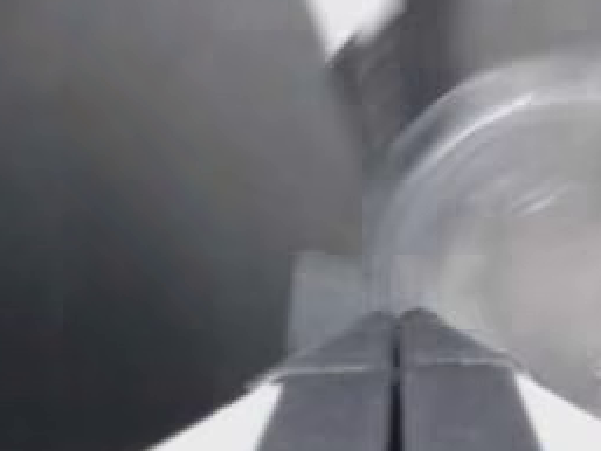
What distance separates point 26,171 from the camera?

24.9 cm, roughly.

what is distance of point 29,391 to the camera

Around 22.6 cm.

Determine whether point 270,94 is positioned farther from the camera than point 113,372. (yes/no)

Yes

Kindly provide the distance between point 270,94 and point 26,171.

They're about 5.0 cm apart.

distance camera point 15,199

Close to 24.5 cm.

What's the camera's distance to point 218,188?

It's 26.0 cm away.

Report the depth value at point 148,276.

That's 24.5 cm.

Work out how far point 113,372 is from point 29,391.

Straight line: 1.3 cm.

